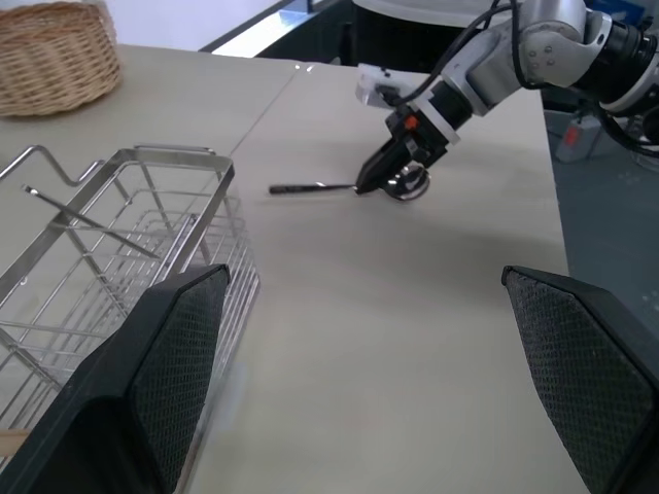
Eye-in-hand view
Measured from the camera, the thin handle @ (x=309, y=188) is 44 centimetres away.
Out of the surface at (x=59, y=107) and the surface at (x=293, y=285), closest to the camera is the surface at (x=293, y=285).
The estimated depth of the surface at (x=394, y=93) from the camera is 39 centimetres.
